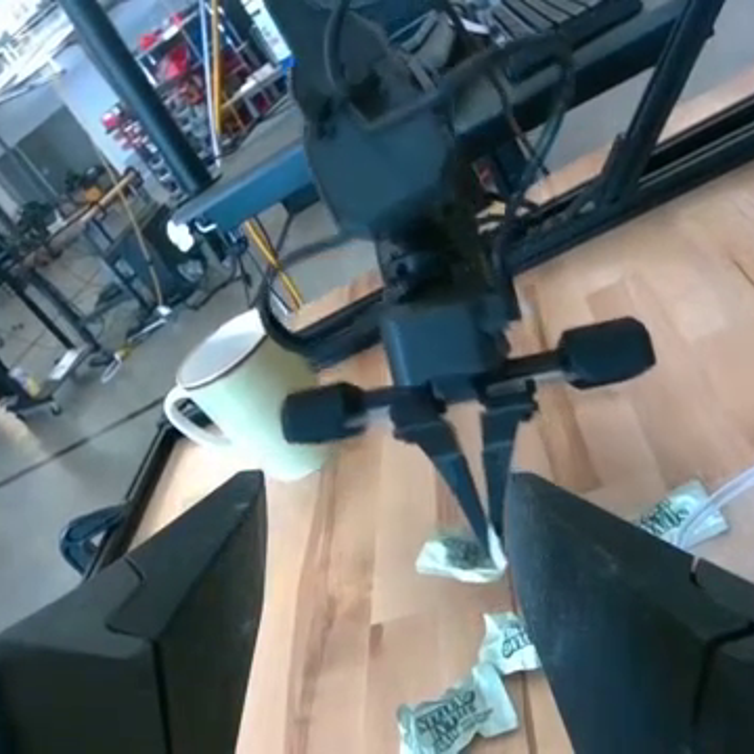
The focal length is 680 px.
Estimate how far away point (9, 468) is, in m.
3.809
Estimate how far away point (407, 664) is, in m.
0.349
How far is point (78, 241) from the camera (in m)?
4.202
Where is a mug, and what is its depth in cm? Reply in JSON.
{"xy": [239, 375], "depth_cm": 49.1}
